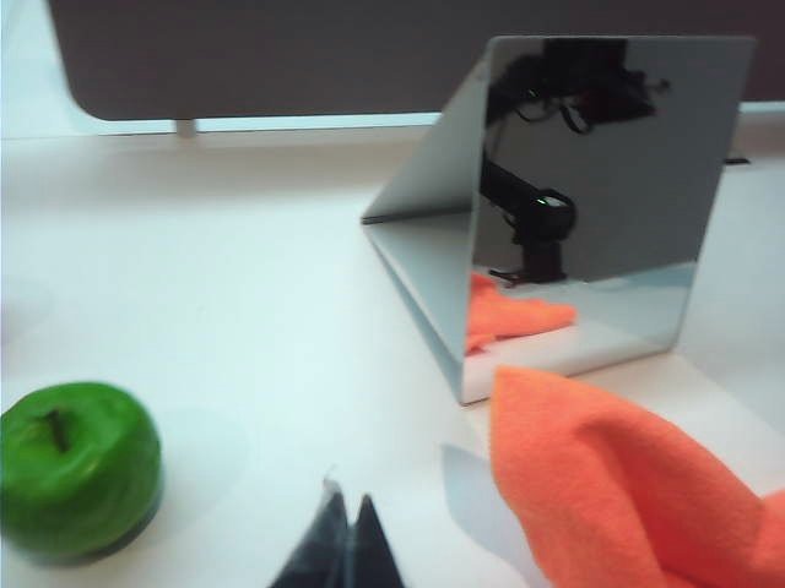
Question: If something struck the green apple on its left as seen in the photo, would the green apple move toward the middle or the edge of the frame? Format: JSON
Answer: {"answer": "the middle"}

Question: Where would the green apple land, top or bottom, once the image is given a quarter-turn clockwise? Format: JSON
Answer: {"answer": "top"}

